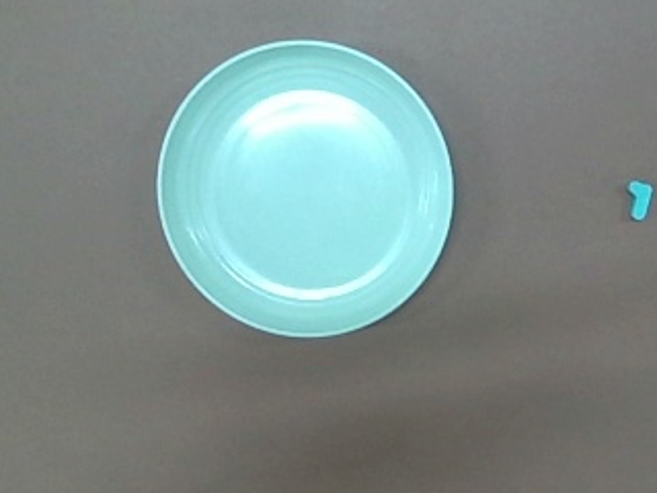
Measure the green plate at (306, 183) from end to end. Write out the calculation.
Actual span ≈ 19.7 cm
Opposite edges: (305, 42), (305, 335)
Span in pixels = 335 − 42 = 293 px
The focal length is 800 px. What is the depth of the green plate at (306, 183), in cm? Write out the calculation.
Depth = focal length × actual span / span in pixels = 800 × 19.7 / 293 = 53.8 cm
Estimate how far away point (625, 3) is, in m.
0.539
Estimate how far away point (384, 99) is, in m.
0.534
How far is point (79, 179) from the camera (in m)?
0.553
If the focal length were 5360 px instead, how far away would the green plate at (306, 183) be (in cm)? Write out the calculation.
Depth = focal length × actual span / span in pixels = 5360 × 19.7 / 293 = 360.4 cm
